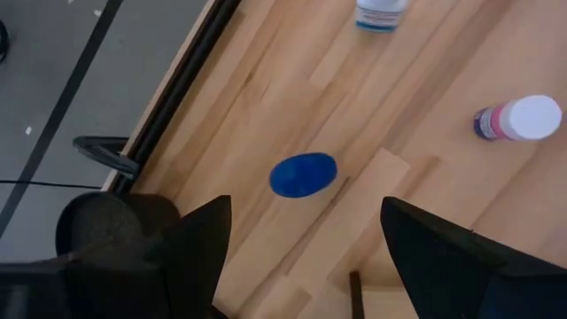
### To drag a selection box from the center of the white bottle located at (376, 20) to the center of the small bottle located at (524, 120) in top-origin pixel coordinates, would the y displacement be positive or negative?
positive

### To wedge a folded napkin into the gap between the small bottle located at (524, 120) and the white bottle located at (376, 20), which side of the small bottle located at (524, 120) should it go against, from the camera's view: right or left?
left

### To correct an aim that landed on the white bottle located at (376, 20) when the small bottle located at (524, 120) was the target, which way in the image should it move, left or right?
right

